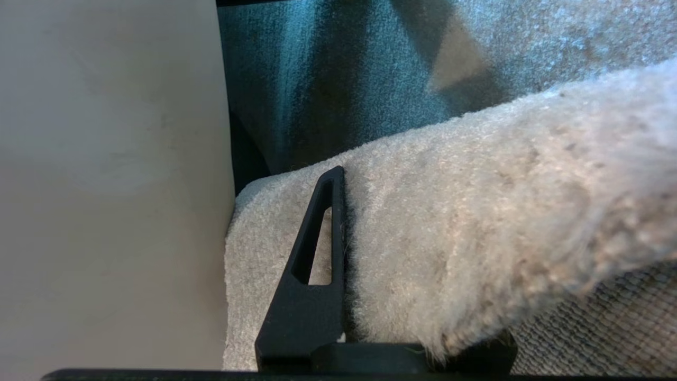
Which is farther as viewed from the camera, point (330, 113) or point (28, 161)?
point (330, 113)

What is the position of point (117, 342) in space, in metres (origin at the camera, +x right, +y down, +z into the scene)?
(-0.113, 0.075, 0.170)

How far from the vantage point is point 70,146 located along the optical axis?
0.381 feet

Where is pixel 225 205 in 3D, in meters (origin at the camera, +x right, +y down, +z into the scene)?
(-0.063, 0.007, 0.185)

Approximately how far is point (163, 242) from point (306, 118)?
239 millimetres

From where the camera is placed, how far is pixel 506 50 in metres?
0.164

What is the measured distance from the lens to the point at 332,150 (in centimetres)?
34.3

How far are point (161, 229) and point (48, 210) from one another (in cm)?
4.7

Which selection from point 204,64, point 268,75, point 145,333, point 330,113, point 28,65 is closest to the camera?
point 28,65

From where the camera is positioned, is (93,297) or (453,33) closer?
(93,297)

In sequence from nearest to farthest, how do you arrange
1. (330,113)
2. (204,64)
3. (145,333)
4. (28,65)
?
(28,65) < (204,64) < (145,333) < (330,113)

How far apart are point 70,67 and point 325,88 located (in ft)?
0.782

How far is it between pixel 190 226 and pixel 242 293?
1.73 inches

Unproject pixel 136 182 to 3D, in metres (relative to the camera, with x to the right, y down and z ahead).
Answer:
(-0.085, -0.005, 0.140)

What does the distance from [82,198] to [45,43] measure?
57mm

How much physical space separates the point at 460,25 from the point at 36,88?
18.5 centimetres

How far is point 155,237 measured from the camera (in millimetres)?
164

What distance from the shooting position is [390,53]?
235 millimetres

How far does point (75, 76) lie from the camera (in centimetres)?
10.5

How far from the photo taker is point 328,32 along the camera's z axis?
11.44 inches

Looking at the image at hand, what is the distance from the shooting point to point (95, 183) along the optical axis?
0.129 metres

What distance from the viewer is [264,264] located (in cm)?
16.2
